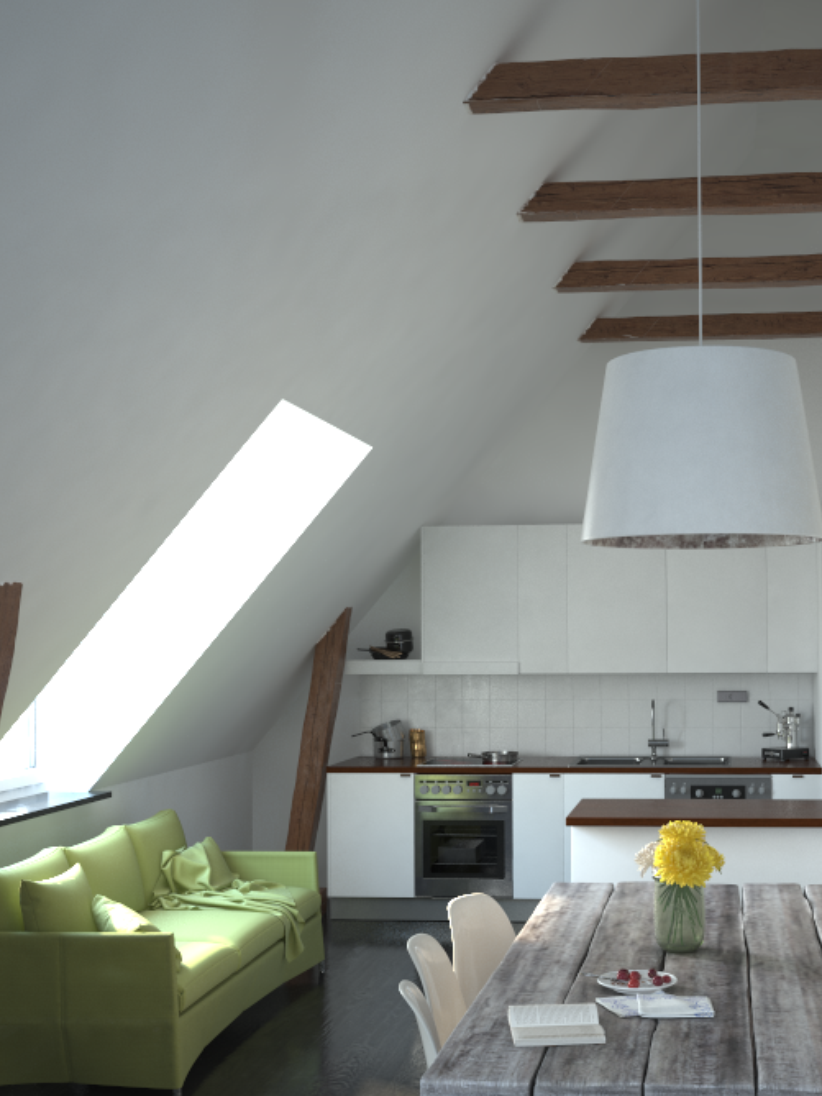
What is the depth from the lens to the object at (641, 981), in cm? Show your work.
Edges: (596, 980), (676, 980)
True size parallel to the image plane: about 20.6 cm
Apparent size = 676 - 596 = 80 px
Focal length: about 1460 px
Depth = focal length * true size / apparent size = 1460 * 20.6 / 80 = 376.0 cm
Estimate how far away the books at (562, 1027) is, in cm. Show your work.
Edges: (509, 1025), (599, 1022)
True size parallel to the image plane: about 20.6 cm
Apparent size = sqrt((599 - 509)^2 + (1025 - 1022)^2) = 90 px
Depth = focal length * true size / apparent size = 1460 * 20.6 / 90 = 334.2 cm
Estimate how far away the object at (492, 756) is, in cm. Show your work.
Edges: (467, 755), (518, 755)
True size parallel to the image plane: about 31.8 cm
Apparent size = 518 - 467 = 51 px
Depth = focal length * true size / apparent size = 1460 * 31.8 / 51 = 910.4 cm
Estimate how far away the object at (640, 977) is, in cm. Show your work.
Edges: (604, 977), (675, 980)
True size parallel to the image plane: about 18.2 cm
Apparent size = sqrt((675 - 604)^2 + (980 - 977)^2) = 71 px
Depth = focal length * true size / apparent size = 1460 * 18.2 / 71 = 374.3 cm
